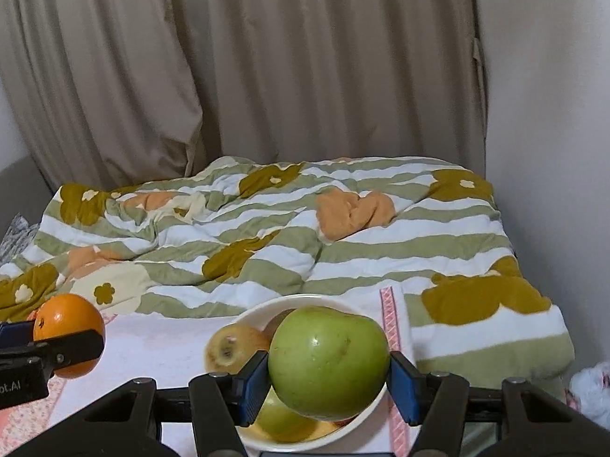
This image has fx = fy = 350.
Prompt: Keeping the plastic bag near [599, 394] where it is, which way must the white cloth near [157, 347] be moved to reach it, right or left?
Response: Right.

Prompt: If the orange near [70, 313] is the reference, is the big green apple closer to the camera or farther away?
Response: Closer.

Prompt: The big green apple is where the white cloth near [157, 347] has to end up. Which way does it move, left or right?
Response: Right.

